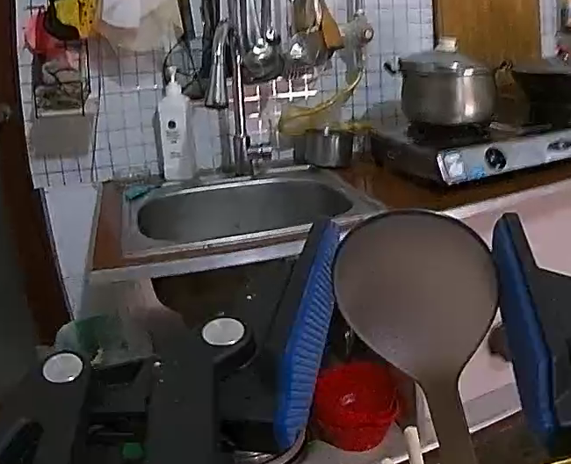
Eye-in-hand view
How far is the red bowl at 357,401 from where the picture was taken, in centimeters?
131.4 centimeters.
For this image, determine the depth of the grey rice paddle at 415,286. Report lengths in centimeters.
11.5 centimeters.
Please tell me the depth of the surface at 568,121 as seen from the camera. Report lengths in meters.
1.292 meters.
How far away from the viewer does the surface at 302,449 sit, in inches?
49.5 inches.
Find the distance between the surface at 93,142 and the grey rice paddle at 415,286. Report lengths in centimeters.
140.6 centimeters.
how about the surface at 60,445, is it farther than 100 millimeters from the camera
Nope.
